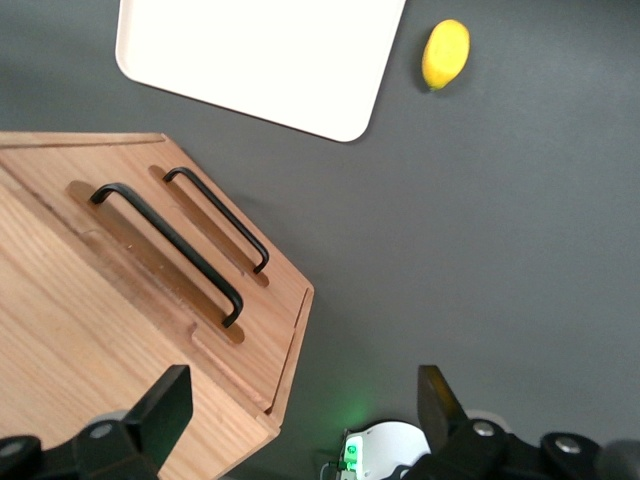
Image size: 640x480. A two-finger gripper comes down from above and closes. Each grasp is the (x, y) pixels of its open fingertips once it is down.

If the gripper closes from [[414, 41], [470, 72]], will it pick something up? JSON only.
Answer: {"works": true}

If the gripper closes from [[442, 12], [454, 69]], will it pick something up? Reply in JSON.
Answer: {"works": false, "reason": "finger_hits_object"}

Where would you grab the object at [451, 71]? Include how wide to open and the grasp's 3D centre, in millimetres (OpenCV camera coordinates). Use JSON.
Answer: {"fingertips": [[417, 46], [467, 68]], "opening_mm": 76, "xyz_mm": [161, -250, 522]}

